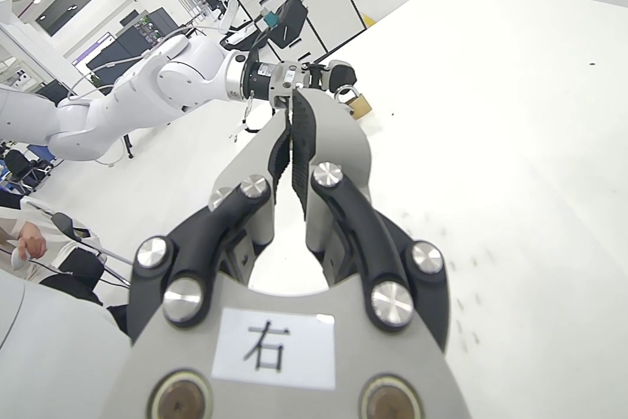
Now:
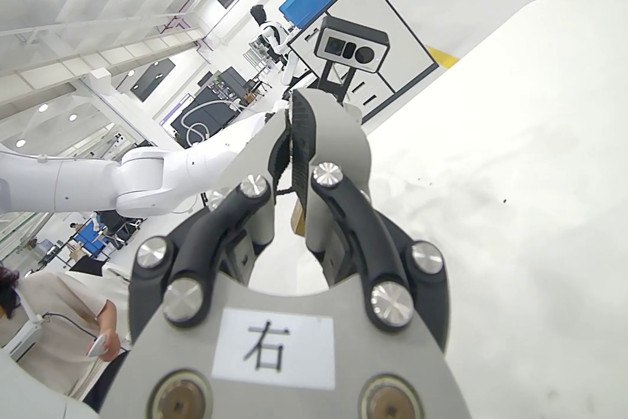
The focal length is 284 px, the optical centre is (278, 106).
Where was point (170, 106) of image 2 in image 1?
[85, 44]
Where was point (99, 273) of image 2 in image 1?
[17, 206]
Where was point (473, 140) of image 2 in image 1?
[382, 81]
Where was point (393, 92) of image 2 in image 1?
[326, 51]
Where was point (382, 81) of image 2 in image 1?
[317, 39]
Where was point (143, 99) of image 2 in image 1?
[51, 33]
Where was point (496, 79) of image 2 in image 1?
[407, 37]
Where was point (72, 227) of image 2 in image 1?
out of view
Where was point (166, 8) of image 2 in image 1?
out of view
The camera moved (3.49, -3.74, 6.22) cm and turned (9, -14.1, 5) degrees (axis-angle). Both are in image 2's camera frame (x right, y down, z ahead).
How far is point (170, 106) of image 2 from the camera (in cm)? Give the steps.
Match in image 1: (85, 44)
Lens distortion: too large to triangulate
Estimated depth ≈ 654.4 cm
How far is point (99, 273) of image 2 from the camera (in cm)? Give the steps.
Match in image 1: (17, 206)
Lens distortion: too large to triangulate
Estimated depth ≈ 140.3 cm
